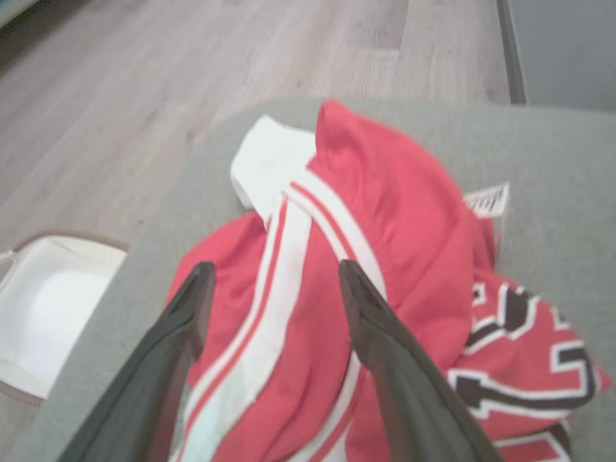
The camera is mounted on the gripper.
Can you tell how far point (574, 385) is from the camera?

The estimated depth of point (574, 385) from the camera is 0.106 m.

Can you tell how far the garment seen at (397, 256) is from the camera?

The estimated depth of the garment seen at (397, 256) from the camera is 0.134 m.

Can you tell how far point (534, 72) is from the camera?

The estimated depth of point (534, 72) from the camera is 0.751 m.

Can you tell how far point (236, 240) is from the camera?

The estimated depth of point (236, 240) from the camera is 0.187 m.

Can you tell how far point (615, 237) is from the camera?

The estimated depth of point (615, 237) from the camera is 0.179 m.

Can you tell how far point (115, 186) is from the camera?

The estimated depth of point (115, 186) from the camera is 0.812 m.

